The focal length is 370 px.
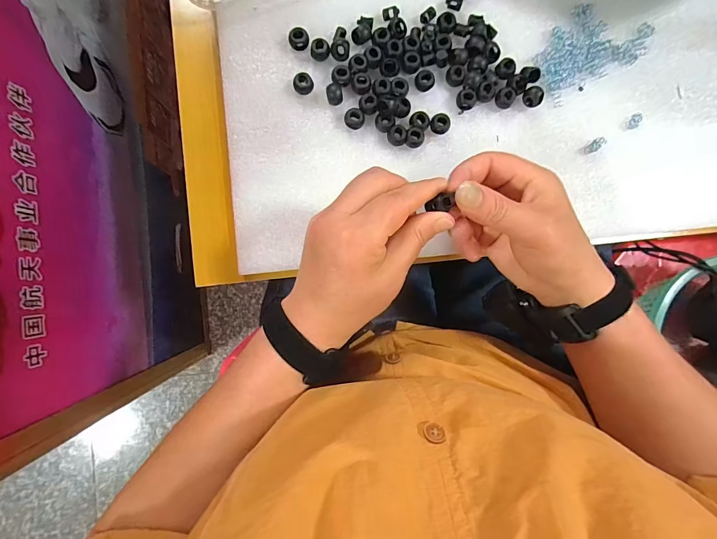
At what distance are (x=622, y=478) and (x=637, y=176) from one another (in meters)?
0.276

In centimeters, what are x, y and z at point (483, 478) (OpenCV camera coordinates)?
(6.6, 11.1, 19.5)

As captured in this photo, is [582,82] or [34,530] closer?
[582,82]

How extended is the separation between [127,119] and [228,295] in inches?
15.07

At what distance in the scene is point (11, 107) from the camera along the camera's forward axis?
355 millimetres

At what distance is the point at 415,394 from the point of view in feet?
0.796

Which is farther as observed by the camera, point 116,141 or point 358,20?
point 116,141

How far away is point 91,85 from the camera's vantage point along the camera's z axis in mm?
473

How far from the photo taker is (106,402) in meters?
0.452

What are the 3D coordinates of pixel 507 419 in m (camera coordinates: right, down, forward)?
(0.089, 0.089, 0.219)

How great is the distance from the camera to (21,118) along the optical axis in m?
0.364

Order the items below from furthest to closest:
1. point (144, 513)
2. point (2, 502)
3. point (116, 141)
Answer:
point (2, 502), point (116, 141), point (144, 513)

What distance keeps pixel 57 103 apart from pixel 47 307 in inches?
8.97

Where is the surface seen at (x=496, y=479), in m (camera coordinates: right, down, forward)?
(0.073, 0.110, 0.194)

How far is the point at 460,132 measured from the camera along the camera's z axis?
33.9cm

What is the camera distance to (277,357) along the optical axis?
263 millimetres

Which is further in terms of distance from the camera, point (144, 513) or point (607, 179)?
point (607, 179)

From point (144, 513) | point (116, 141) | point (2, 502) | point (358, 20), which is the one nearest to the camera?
point (144, 513)

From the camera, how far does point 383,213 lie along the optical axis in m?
0.228

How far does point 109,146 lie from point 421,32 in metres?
0.432

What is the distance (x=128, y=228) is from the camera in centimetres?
53.4

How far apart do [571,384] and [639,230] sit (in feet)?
0.528

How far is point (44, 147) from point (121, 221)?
0.144 metres
